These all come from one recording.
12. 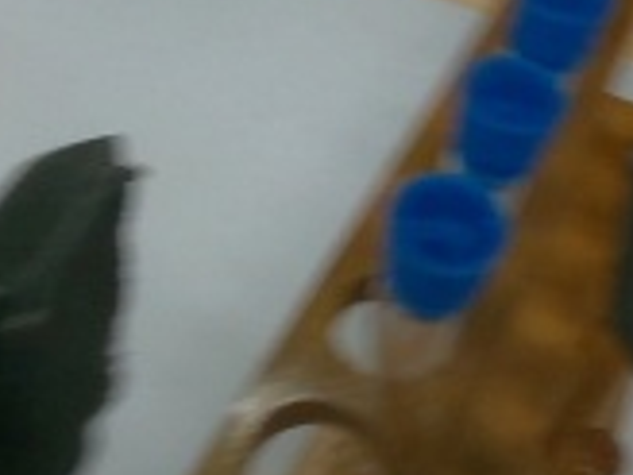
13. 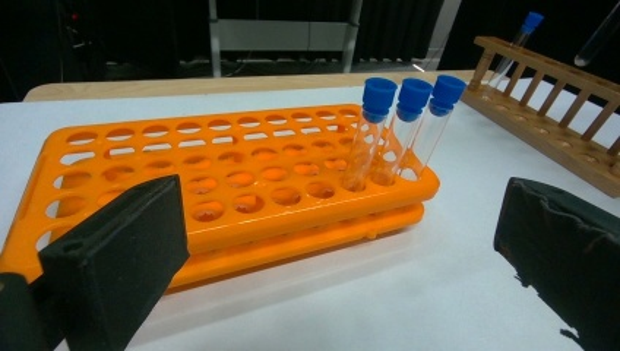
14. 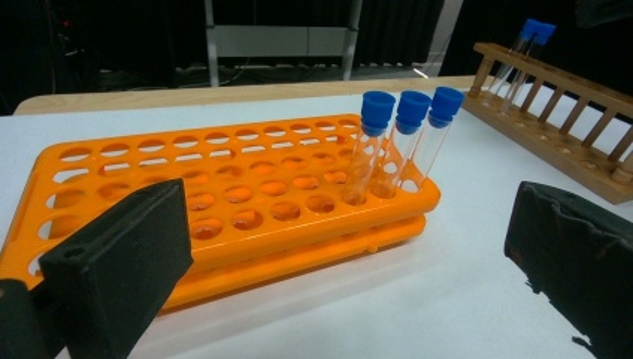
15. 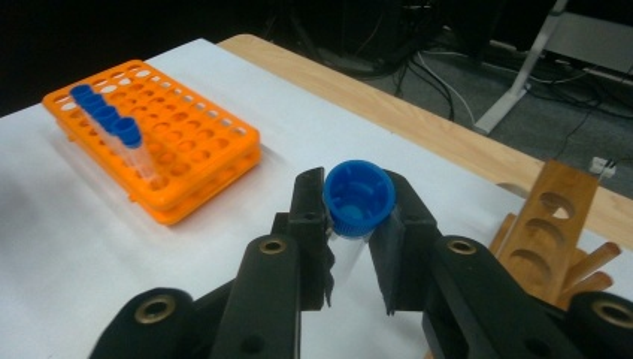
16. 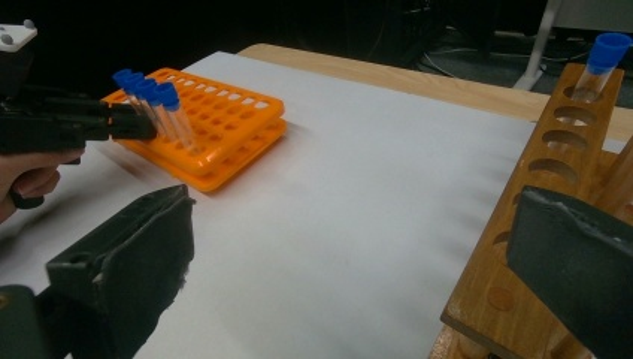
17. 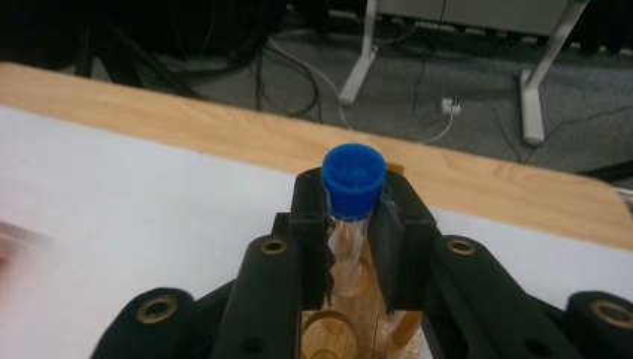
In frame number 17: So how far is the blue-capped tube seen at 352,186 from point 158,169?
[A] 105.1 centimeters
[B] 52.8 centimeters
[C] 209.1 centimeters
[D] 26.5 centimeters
D
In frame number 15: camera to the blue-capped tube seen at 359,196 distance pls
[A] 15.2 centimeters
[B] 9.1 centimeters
B
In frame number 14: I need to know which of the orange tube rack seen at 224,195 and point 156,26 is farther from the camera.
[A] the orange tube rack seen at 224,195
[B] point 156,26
B
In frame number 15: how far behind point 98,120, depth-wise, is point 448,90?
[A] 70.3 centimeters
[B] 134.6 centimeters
B
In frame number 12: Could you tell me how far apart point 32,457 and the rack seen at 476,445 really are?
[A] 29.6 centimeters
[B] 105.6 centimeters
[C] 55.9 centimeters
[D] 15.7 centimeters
D
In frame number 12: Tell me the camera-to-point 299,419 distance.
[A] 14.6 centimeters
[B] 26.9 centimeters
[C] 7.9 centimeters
A
